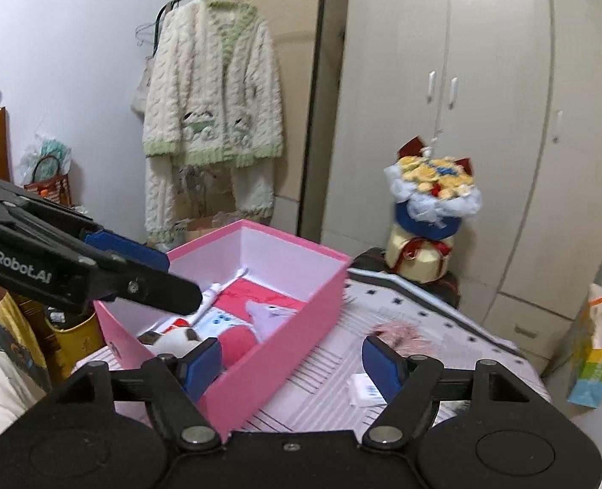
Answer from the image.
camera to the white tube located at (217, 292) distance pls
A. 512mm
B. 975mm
A.
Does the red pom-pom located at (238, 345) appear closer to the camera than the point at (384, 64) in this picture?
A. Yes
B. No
A.
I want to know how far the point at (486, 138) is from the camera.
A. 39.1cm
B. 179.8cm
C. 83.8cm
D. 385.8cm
C.
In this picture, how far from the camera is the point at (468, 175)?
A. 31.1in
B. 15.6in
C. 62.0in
A.
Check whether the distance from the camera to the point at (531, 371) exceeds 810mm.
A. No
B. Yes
A.
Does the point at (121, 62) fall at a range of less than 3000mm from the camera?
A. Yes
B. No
A.
